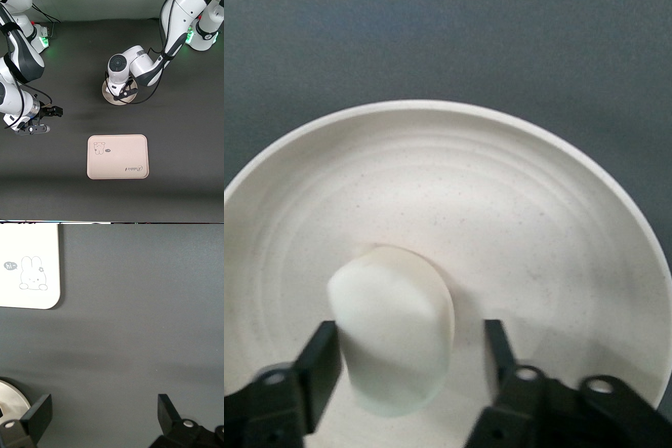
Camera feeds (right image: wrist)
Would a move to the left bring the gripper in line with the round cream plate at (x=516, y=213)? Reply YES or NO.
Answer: NO.
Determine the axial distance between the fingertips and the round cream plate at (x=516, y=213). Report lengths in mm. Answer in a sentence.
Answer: The fingertips would draw level with the round cream plate at (x=516, y=213) after a forward move of 8mm.
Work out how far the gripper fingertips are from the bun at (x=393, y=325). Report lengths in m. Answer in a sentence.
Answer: The bun at (x=393, y=325) sits 0.026m from the gripper's fingertips.
